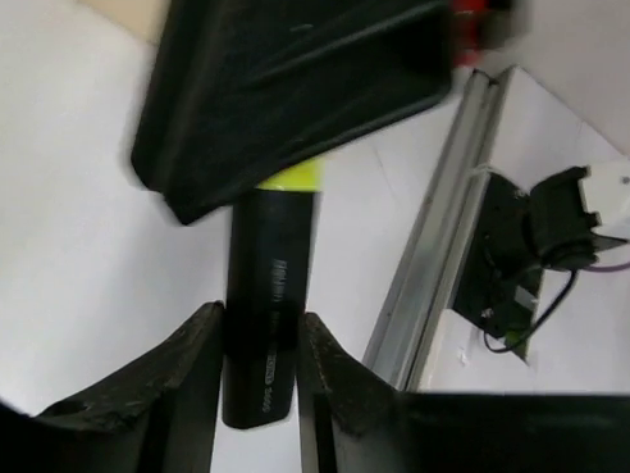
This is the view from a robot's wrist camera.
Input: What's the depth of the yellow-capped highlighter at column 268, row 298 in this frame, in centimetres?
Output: Approximately 13.6 centimetres
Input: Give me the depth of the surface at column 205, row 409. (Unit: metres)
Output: Approximately 0.112 metres
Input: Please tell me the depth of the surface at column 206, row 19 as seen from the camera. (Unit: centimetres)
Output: Approximately 11.6 centimetres
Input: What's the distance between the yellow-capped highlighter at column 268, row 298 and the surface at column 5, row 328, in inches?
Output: Approximately 12.0 inches
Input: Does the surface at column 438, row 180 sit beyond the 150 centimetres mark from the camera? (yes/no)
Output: No
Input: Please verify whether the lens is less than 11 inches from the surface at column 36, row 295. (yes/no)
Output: No
